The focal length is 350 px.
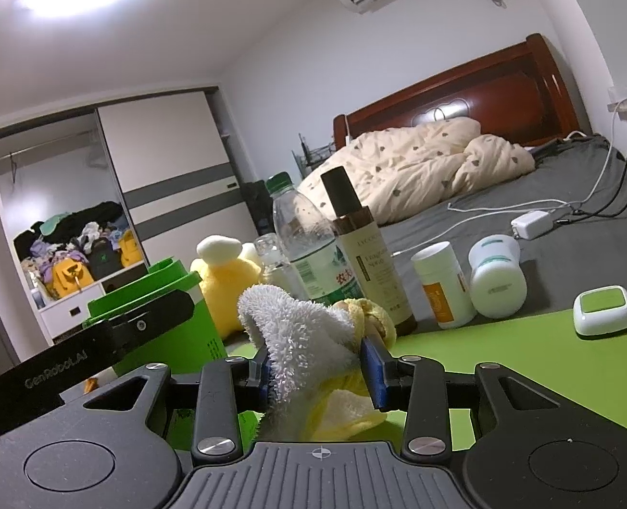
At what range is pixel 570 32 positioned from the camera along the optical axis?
83.2cm

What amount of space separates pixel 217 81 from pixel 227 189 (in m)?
1.017

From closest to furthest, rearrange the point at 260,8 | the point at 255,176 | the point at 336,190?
the point at 336,190, the point at 260,8, the point at 255,176

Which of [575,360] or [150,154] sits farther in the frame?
[150,154]

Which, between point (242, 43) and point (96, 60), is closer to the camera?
point (96, 60)

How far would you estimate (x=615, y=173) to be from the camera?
1.811ft

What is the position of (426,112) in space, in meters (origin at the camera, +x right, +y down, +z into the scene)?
(0.649, -0.823, 1.893)

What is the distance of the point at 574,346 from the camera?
0.679ft

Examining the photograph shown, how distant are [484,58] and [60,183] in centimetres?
285.8

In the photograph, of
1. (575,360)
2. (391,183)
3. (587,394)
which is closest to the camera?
(587,394)

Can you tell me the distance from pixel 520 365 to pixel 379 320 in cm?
17.2

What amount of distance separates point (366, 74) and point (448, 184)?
1.415 meters

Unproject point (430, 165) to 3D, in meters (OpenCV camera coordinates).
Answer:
(0.365, -0.277, 1.058)

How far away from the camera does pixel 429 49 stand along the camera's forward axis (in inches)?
70.02

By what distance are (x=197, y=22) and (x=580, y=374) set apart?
8.210 ft

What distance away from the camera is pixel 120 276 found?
216.4cm

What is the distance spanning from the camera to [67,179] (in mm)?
2154

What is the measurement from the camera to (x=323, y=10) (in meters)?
2.049

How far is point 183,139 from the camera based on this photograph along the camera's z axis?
258.5cm

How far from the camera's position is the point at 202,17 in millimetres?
1839

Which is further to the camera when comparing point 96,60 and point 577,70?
point 96,60

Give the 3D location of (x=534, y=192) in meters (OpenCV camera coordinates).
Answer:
(0.514, -0.144, 0.712)

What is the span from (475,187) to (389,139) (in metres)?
0.543
